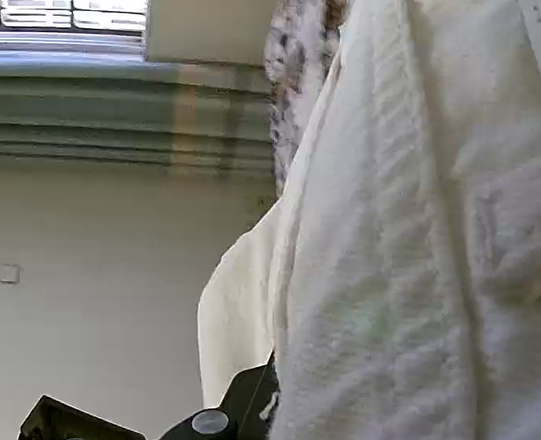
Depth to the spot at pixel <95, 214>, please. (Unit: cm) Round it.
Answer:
Around 267 cm.
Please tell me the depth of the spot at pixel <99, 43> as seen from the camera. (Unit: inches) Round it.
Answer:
I'd estimate 98 in.
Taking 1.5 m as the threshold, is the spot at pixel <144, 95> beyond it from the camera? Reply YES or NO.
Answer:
YES
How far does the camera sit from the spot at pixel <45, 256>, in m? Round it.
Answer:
Its depth is about 2.46 m.
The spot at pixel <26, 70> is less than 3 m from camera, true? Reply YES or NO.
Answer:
YES
